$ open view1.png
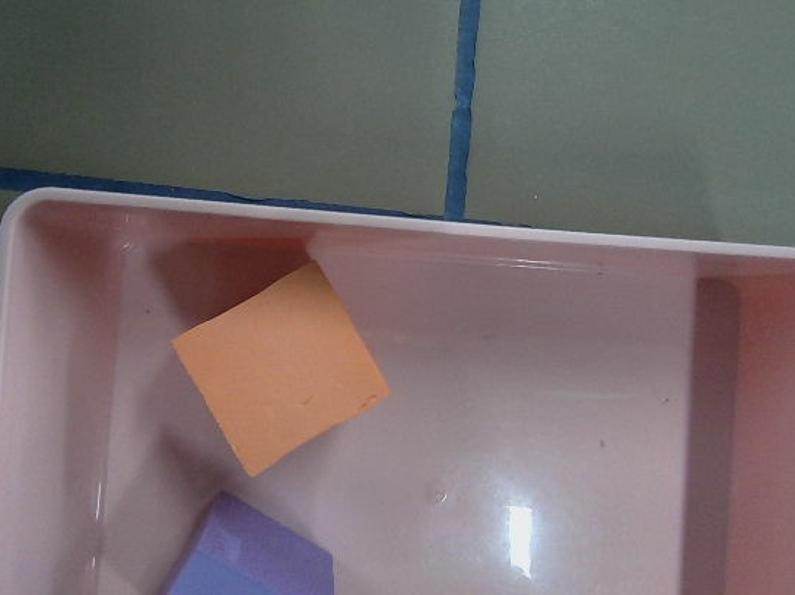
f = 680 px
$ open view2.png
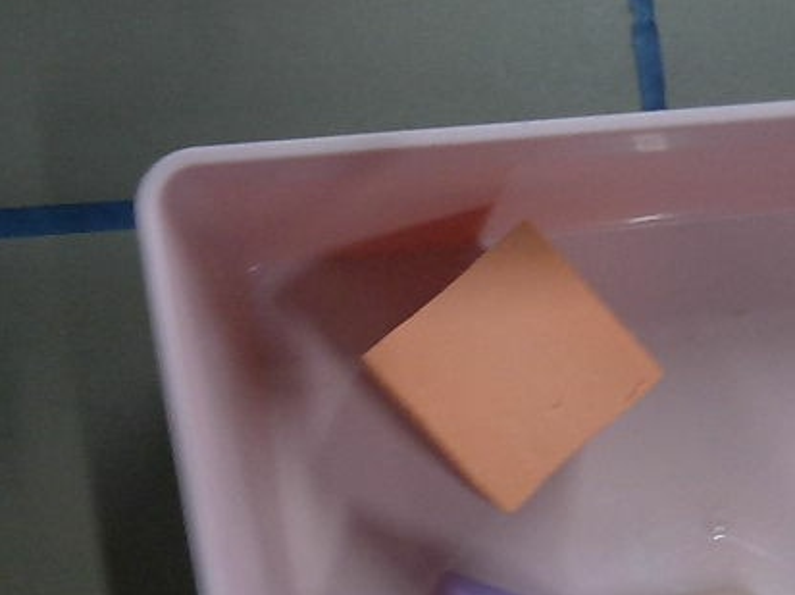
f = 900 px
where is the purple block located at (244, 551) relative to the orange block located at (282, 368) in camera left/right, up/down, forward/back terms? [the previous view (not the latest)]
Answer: 0.7 inches to the left; 3.0 inches down; 0.5 inches forward.
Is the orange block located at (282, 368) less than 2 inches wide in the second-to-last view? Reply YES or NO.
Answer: NO.
